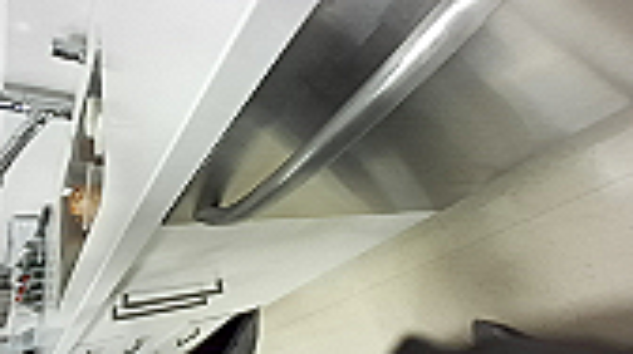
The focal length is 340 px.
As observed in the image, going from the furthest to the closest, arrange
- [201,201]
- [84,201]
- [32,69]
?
[84,201] → [32,69] → [201,201]

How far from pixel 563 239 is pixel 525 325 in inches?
9.17

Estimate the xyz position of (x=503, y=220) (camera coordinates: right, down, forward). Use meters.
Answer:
(0.485, 0.114, 0.883)

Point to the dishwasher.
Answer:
(529, 84)

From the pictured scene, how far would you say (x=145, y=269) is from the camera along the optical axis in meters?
0.667

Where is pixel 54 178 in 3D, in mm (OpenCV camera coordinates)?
(-1027, 9, 1342)

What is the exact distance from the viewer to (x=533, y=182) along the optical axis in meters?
0.838

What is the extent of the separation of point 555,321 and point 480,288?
0.174 metres

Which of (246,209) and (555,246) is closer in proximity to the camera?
(246,209)

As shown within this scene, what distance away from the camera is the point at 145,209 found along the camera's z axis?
37.8 cm

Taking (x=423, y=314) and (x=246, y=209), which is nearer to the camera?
(x=246, y=209)

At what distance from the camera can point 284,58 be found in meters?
0.248

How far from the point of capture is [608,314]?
721 millimetres

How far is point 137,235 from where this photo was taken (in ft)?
1.430

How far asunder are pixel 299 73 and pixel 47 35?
3.085 ft

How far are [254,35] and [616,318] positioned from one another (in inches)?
35.98

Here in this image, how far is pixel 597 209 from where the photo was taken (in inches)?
29.39

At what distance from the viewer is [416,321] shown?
1047mm
